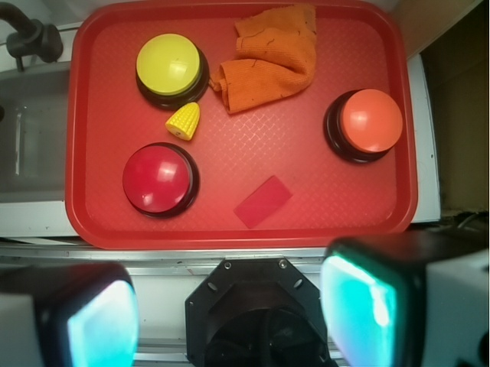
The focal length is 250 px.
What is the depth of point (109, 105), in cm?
29.7
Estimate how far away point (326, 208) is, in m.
0.29
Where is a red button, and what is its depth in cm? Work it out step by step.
Pixel: (157, 175)
Endpoints: (131, 203), (180, 154)
Size in pixels = √((180 - 131)² + (203 - 154)²) = 69 px
True size ≈ 7.4 cm
Distance = focal length × true size / size in pixels = 250 × 7.4 / 69 = 26.8 cm
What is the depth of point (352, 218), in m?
0.29
